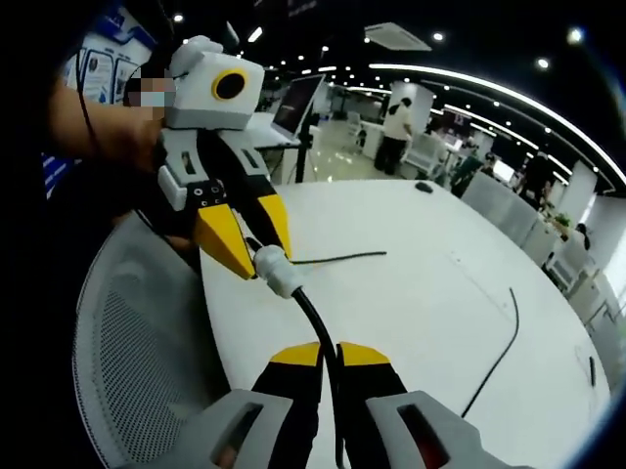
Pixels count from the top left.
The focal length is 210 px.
Q: Estimate how far from the lens the spot at x=359, y=205 is.
(A) 122.5 cm
(B) 63.9 cm
A: B
Q: Along the viewing direction, how far away is the spot at x=242, y=135?
(A) 14.7 cm
(B) 27.8 cm
A: A
Q: What's the z-distance of the spot at x=354, y=313 from the camera?
(A) 19.7 cm
(B) 32.9 cm
A: B
Q: The spot at x=407, y=163 vs the spot at x=274, y=284, which is nearer the lens?
(A) the spot at x=407, y=163
(B) the spot at x=274, y=284
A: B
Q: Work out how far the spot at x=493, y=308 is from the camera's viewpoint.
(A) 18.9 cm
(B) 36.6 cm
A: B
Q: Estimate how far the spot at x=493, y=308 lies from the spot at x=242, y=135 in the physical scene.
(A) 144.3 cm
(B) 59.7 cm
(C) 92.9 cm
(D) 38.4 cm
A: B
Q: Report the depth value at the spot at x=196, y=93.
(A) 2.0 cm
(B) 4.3 cm
(C) 9.1 cm
A: C
Q: Could you work out the distance between the spot at x=407, y=163 and the spot at x=359, y=205?
(A) 131.9 cm
(B) 262.0 cm
(C) 520.0 cm
(D) 1032.5 cm
A: B
